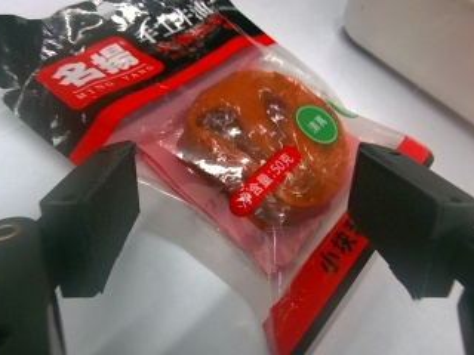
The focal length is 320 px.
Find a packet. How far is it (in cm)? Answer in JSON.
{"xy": [163, 74], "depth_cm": 12.8}
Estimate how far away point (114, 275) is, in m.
0.099
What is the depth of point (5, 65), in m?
0.111
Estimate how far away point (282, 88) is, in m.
0.124
